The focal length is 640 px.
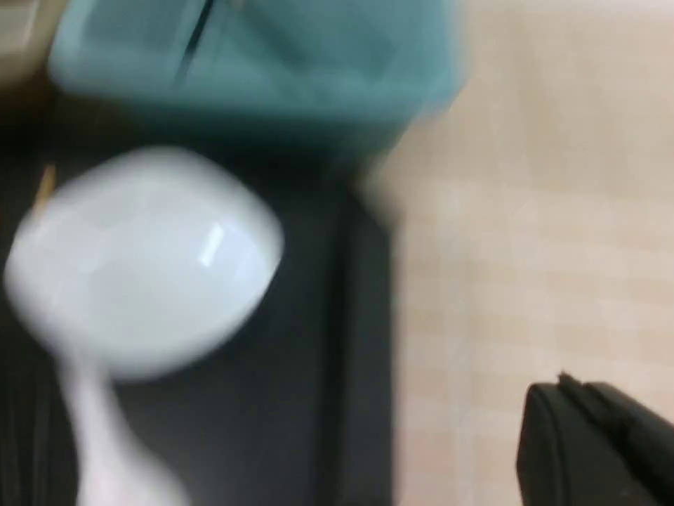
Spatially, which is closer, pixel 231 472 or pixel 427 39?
pixel 231 472

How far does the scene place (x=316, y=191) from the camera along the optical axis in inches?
15.47

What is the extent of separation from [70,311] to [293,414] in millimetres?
130

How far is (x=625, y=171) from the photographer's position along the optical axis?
42.2 centimetres

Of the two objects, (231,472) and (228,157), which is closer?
(231,472)

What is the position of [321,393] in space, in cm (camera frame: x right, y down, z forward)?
(-0.8, 7.2, 32.6)

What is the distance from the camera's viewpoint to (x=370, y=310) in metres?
0.351

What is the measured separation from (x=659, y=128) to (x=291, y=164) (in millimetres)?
257

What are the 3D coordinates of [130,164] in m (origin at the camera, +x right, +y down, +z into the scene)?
(-0.127, -0.054, 0.393)

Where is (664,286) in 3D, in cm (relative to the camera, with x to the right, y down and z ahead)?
(19.3, 2.0, 37.6)

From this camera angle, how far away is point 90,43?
0.352m

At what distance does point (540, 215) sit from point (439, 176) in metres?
0.068

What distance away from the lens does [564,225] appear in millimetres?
396

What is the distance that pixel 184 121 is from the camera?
15.13 inches

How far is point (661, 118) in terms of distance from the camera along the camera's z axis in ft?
1.475

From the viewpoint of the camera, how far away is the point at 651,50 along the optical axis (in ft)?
1.601

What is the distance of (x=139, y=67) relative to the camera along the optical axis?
347mm

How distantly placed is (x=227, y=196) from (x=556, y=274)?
201 millimetres

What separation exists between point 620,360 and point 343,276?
159mm

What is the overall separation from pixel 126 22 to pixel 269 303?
189 mm
